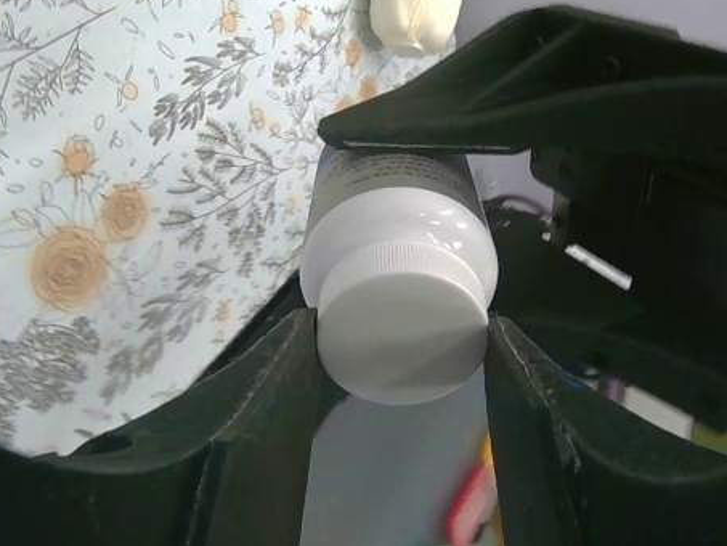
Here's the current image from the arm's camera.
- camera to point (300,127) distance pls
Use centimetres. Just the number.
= 45.9
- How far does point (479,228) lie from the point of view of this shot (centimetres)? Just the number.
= 15.1
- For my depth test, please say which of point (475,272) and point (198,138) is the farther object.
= point (198,138)
